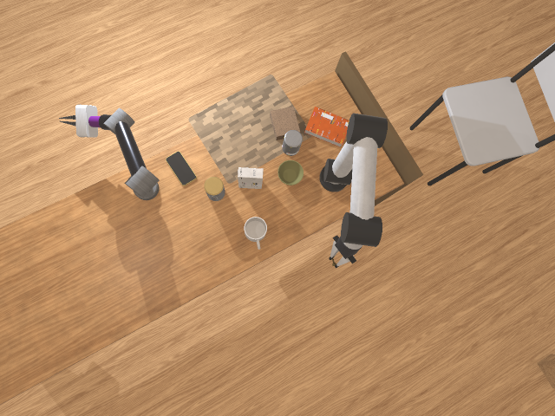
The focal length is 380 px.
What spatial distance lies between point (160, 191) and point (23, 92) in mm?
1463

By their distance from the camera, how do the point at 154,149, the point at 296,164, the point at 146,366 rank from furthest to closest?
the point at 154,149 > the point at 146,366 > the point at 296,164

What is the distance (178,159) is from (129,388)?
130.1cm

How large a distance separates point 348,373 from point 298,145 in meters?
1.354

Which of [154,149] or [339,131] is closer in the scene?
[339,131]

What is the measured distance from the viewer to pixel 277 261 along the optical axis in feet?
7.284

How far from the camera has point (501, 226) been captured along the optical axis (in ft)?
7.760

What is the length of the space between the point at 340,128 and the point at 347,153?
375 mm

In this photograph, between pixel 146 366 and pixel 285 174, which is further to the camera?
pixel 146 366

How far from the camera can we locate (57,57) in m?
2.378

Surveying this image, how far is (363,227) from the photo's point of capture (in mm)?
1105

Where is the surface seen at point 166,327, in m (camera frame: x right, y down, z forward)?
(-0.615, 0.658, 2.101)

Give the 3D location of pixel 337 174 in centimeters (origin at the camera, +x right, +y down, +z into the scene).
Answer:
(23.2, -12.8, 146.4)

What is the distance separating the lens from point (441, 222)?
234.2cm

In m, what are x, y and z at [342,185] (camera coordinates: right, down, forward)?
(0.267, -0.091, 1.574)

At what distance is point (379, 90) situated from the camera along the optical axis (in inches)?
98.28

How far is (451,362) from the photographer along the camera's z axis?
7.134 feet

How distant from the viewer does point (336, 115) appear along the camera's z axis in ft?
5.372

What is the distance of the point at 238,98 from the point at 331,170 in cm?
53.5

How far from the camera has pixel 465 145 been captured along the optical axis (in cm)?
195.4

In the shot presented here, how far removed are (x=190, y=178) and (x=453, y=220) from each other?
5.447 ft

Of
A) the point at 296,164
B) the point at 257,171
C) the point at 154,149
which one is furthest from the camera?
the point at 154,149
